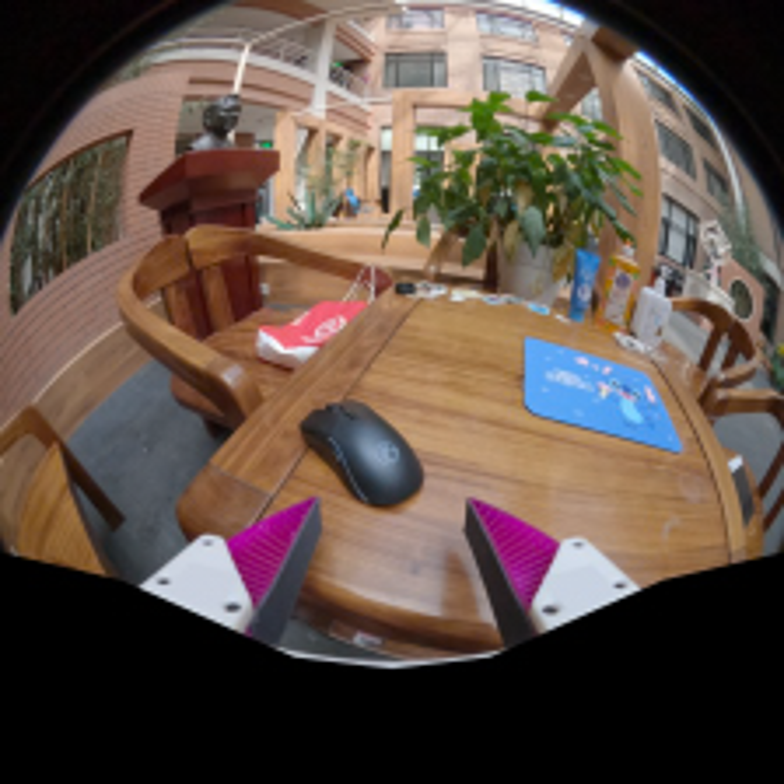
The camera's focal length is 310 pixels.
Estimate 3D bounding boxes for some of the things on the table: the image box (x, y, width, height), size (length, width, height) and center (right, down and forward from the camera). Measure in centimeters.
1. black computer mouse: [301, 399, 123, 109], [11.0, 5.6, 3.1], [-2.7, 4.9, 25.1] cm

